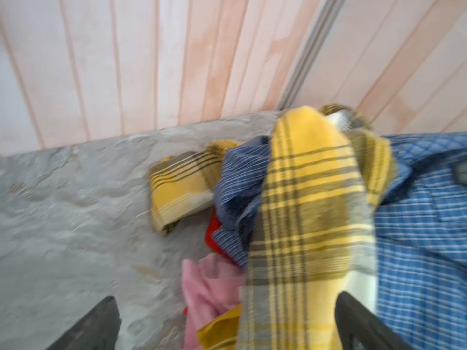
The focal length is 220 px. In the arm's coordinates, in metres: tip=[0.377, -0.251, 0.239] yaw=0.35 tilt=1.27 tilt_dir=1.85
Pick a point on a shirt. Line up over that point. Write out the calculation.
Shirt: pixel (461, 236)
Spot straight below the gripper: below the picture
Error right in the picture ~ 0.192 m
Error up in the picture ~ 0.063 m
Picture right, in the arm's axes = (cos(yaw), sin(yaw)) = (cos(0.35), sin(0.35)) = (0.939, 0.343)
Picture up, in the arm's axes = (-sin(yaw), cos(yaw)) = (-0.343, 0.939)
Move = error right * picture right + error up * picture up = 0.192 * (0.939, 0.343) + 0.063 * (-0.343, 0.939) = (0.159, 0.125) m
New position = tip + move = (0.377, -0.251) + (0.159, 0.125) = (0.536, -0.126) m
Distance to move = sqrt(0.159**2 + 0.125**2) = 0.202 m
Lined up before the move (within 0.02 m)? 0.202 >= 0.02, so no
